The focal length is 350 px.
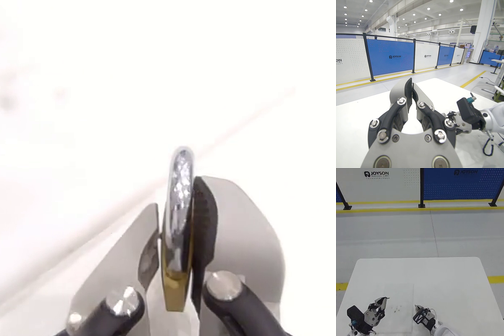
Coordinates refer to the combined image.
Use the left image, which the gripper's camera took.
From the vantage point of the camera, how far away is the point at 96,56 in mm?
228

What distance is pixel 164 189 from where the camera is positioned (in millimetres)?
180

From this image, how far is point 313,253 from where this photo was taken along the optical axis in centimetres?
17.4

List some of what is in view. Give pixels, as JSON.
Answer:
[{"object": "lock", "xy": [177, 253]}]

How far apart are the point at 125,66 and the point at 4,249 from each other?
133mm

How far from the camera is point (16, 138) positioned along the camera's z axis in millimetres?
184

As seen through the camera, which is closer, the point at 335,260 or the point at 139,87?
the point at 335,260

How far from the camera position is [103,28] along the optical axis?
0.24 m

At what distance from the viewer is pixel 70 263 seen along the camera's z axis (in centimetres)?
15.1

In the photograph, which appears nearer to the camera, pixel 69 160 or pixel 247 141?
pixel 69 160

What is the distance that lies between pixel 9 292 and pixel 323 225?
159 mm

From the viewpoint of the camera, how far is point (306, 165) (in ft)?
0.68

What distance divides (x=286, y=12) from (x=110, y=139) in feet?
0.67

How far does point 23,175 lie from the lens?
0.565 feet

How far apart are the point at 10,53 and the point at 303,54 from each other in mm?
205

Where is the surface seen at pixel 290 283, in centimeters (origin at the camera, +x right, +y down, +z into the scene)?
(6.0, 5.6, 16.2)

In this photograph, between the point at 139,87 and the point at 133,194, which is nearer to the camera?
the point at 133,194

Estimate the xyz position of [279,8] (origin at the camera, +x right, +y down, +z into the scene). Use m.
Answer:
(0.093, -0.133, 0.302)
